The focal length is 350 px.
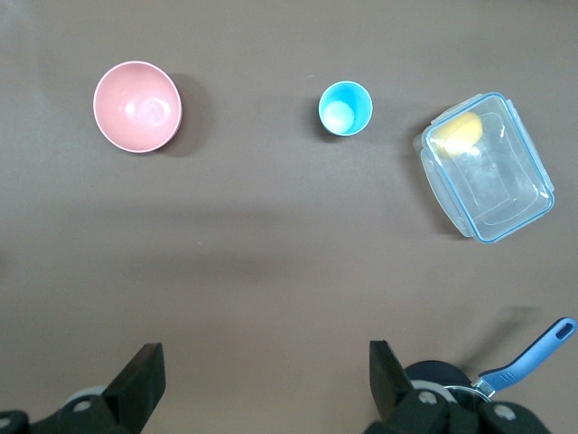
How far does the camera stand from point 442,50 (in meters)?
0.562

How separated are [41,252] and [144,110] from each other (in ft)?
1.020

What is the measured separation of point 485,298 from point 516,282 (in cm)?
6.0

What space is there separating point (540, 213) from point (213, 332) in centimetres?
56.6

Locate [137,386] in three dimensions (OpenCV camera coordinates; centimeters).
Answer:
(-5.4, 6.0, 12.3)

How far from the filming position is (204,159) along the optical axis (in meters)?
0.587

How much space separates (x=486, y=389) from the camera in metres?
0.558

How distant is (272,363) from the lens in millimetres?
629

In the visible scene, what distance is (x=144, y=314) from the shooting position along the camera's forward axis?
0.620 m

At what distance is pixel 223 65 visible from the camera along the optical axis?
1.868 ft

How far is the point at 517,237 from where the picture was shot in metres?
0.597

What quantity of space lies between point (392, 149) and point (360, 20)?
0.699 feet

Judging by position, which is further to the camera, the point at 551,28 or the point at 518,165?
the point at 551,28

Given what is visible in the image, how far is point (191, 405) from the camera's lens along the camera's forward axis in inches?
25.19

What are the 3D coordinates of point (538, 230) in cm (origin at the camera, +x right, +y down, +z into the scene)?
(42.5, 2.0, 59.5)

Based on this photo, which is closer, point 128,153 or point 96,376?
point 128,153
